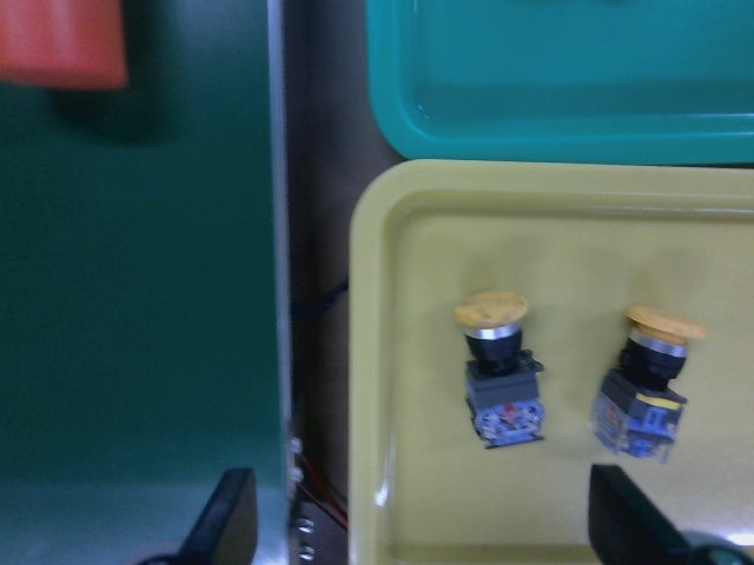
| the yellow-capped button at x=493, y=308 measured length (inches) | 1.4 |
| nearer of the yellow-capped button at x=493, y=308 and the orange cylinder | orange cylinder |
